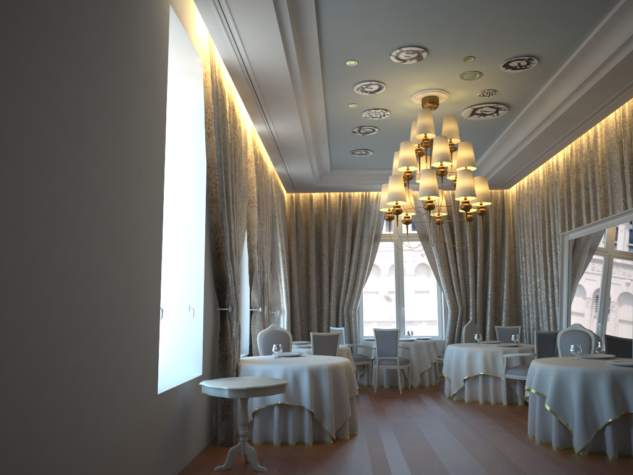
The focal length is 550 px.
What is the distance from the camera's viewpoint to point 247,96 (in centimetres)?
680

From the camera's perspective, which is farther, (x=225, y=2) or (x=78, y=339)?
(x=225, y=2)

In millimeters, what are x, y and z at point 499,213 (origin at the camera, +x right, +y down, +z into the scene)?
(4109, -534, 12289)

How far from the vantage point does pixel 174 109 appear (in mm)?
6067

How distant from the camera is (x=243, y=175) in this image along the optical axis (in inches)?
299

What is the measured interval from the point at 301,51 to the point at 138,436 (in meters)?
4.21

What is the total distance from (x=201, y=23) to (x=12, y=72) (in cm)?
372

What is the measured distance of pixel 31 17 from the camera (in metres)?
2.62

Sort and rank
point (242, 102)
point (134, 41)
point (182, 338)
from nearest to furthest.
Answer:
point (134, 41) → point (182, 338) → point (242, 102)

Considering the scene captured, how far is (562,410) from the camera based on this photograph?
562 cm

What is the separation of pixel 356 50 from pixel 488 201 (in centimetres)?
253

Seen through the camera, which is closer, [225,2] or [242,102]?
[225,2]

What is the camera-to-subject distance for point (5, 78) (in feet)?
7.89

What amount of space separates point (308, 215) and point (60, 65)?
31.2 feet

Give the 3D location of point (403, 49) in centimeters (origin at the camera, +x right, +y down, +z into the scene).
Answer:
(97, -210, 613)

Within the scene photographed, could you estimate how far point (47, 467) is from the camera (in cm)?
270

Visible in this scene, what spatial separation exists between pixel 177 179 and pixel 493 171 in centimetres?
696

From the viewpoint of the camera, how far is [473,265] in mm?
11926

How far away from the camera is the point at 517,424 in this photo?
680 cm

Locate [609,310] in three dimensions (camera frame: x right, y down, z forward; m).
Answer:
(3.85, 0.96, 7.21)

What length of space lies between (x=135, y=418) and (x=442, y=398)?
6130mm

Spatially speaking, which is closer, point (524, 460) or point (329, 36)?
point (524, 460)

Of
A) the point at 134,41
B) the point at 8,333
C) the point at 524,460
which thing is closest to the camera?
the point at 8,333
